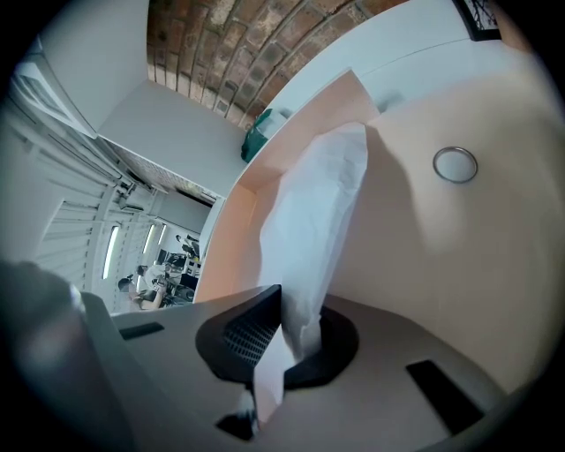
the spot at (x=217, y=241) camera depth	0.154 m.
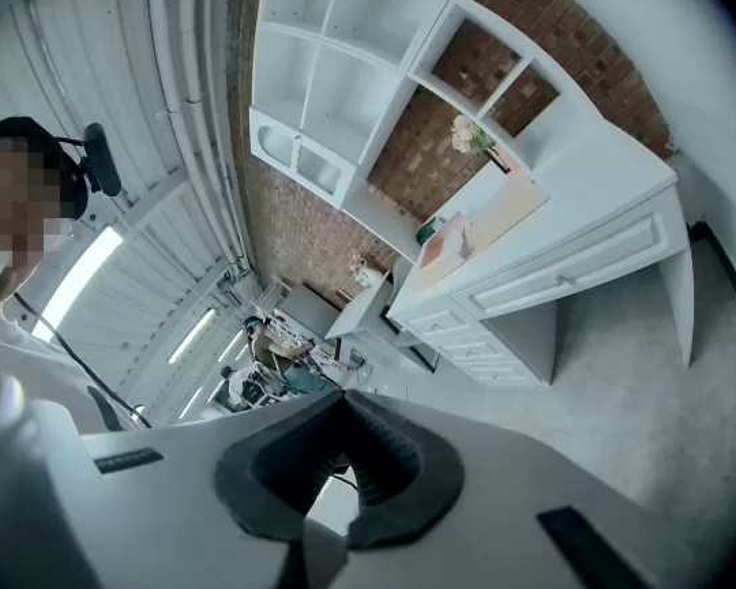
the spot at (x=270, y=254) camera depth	2.801 m.
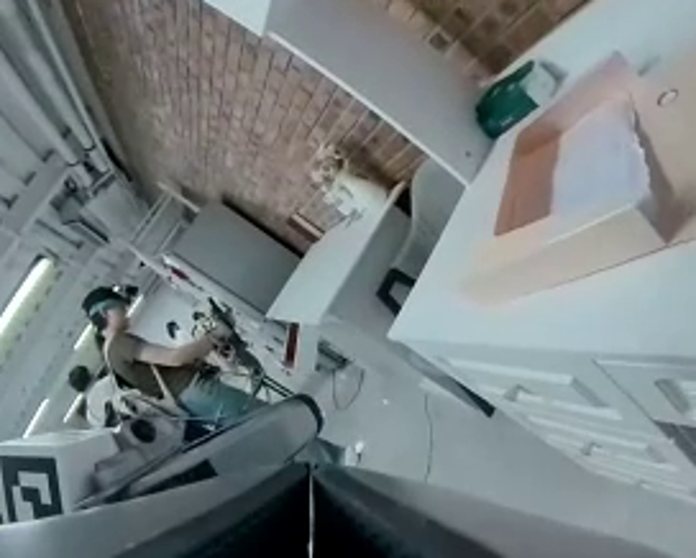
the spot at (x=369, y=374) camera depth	2.404 m.
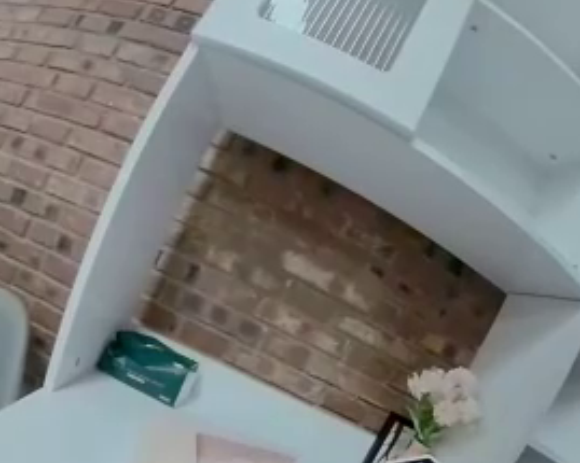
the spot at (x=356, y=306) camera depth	0.704 m.
